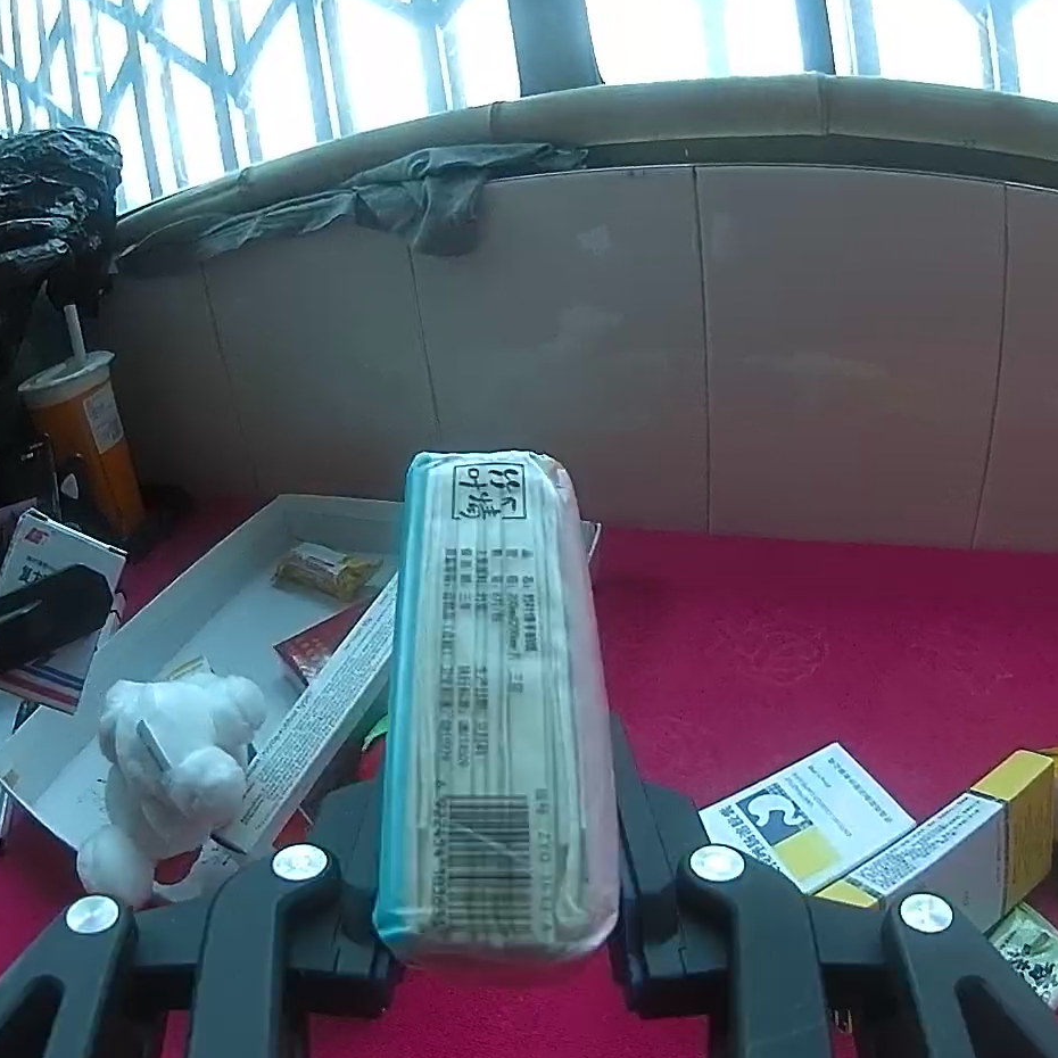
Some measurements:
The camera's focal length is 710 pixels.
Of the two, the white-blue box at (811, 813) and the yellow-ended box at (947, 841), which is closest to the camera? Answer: The yellow-ended box
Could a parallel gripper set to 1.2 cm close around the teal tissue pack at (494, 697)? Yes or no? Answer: No
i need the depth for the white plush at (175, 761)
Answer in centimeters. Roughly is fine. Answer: Roughly 22 cm
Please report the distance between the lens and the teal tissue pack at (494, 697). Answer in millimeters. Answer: Roughly 84 mm
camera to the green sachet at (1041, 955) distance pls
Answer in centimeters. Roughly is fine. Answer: Roughly 17 cm
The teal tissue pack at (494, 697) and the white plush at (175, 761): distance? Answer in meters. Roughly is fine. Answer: Roughly 0.18 m
